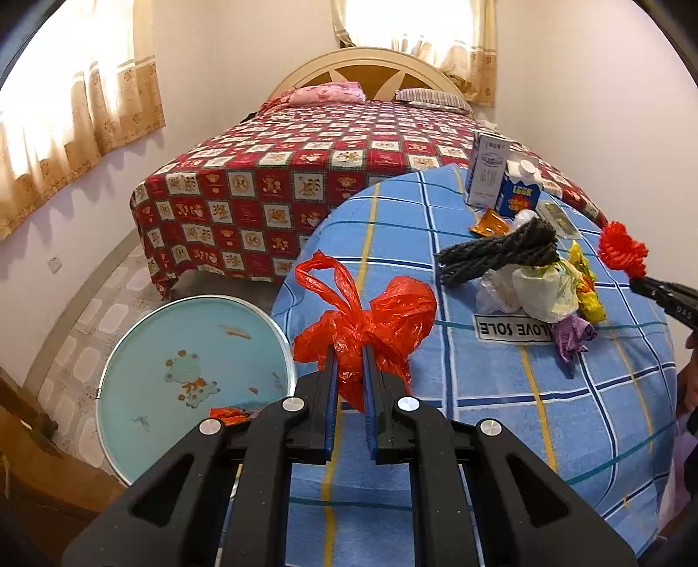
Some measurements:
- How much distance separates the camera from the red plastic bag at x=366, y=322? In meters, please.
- 0.130 m
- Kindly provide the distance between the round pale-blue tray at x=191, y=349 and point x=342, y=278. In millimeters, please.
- 267 mm
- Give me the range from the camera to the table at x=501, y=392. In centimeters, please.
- 17.1 cm
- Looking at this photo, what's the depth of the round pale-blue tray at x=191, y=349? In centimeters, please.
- 30.1 cm
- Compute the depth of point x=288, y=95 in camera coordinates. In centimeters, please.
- 178.9 cm
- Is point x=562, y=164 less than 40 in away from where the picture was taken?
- nope
